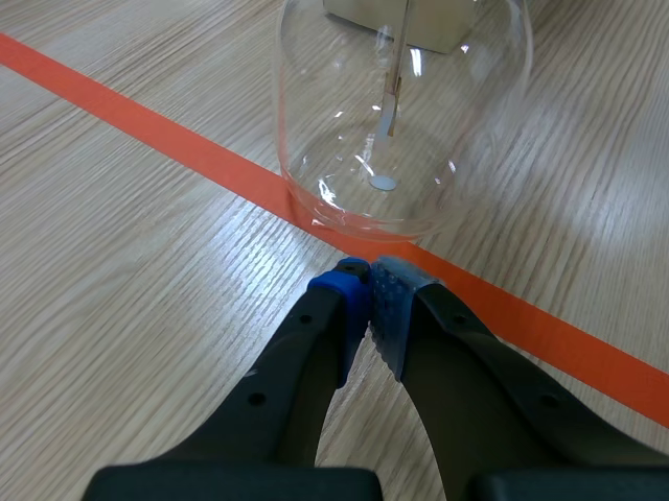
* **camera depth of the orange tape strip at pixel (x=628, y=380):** 14.9 cm
